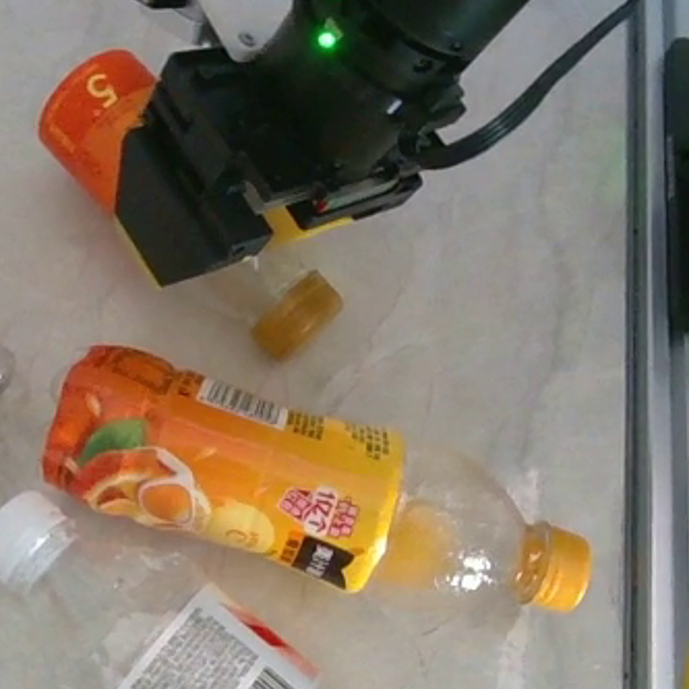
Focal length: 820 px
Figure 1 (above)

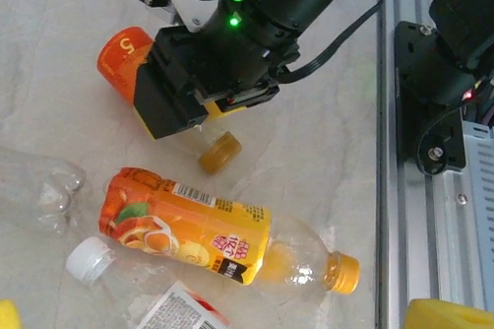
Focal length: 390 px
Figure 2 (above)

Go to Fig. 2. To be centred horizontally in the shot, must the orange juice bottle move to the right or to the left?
right
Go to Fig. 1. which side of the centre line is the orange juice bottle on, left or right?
left
